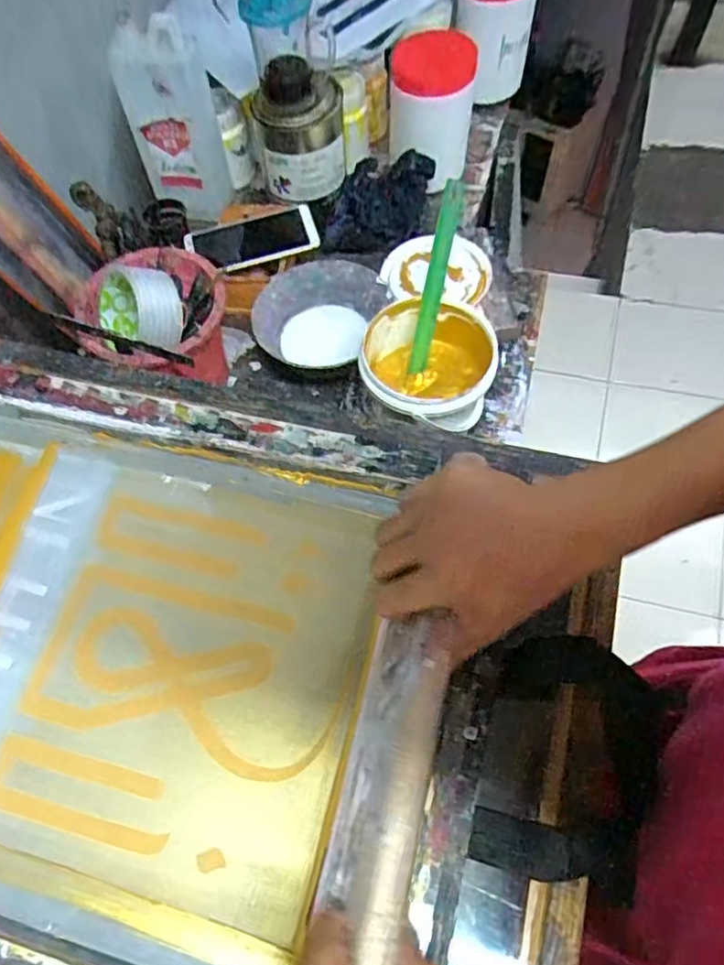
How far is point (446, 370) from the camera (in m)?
0.56
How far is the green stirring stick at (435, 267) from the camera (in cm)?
55.2
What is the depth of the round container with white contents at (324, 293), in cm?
70.2
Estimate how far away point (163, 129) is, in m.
0.72
